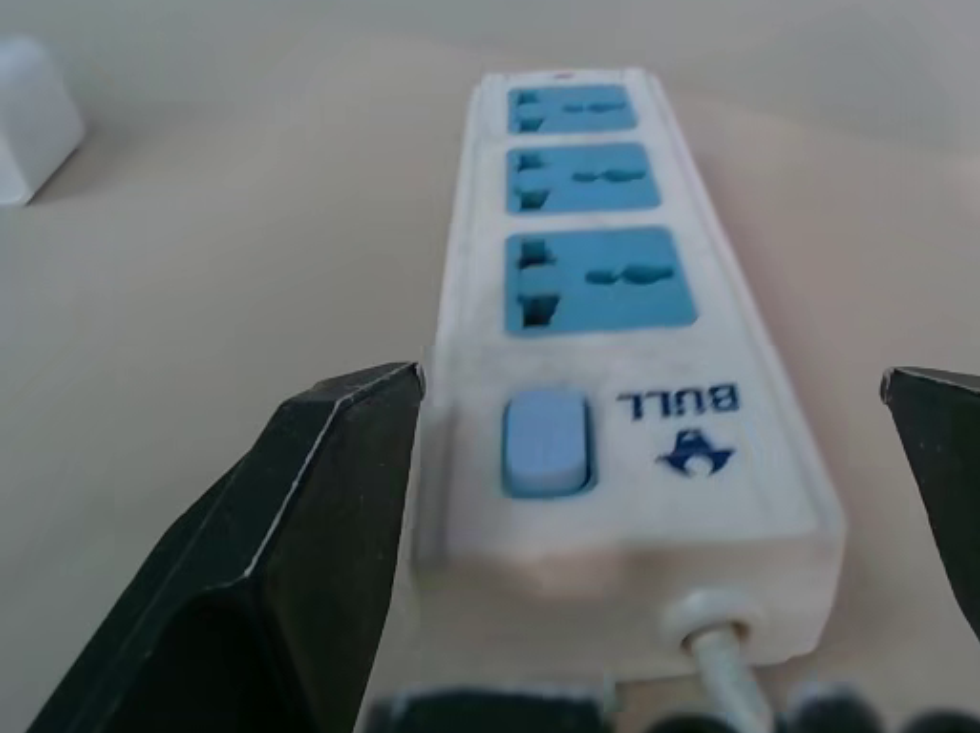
Input: I need the width of the pale blue switch. Tell me briefly.
Output: Around 12 millimeters, I'd say.
Input: What's the length of the vector from the power strip @ (x=627, y=497) to the pale blue switch @ (x=547, y=424)? Answer in a sentence.
Output: It comes to 16 millimeters.
